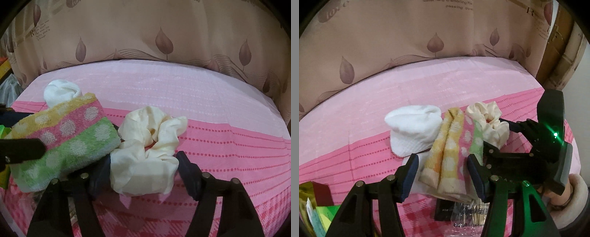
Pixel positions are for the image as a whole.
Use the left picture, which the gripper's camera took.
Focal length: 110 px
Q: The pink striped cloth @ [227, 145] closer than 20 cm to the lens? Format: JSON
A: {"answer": true}
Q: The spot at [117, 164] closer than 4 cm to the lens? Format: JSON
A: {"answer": false}
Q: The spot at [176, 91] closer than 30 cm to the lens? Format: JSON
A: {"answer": true}
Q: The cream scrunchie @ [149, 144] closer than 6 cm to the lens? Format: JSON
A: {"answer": false}
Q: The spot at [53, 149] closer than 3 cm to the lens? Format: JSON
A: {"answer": false}
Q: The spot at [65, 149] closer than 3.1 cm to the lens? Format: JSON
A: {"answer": false}
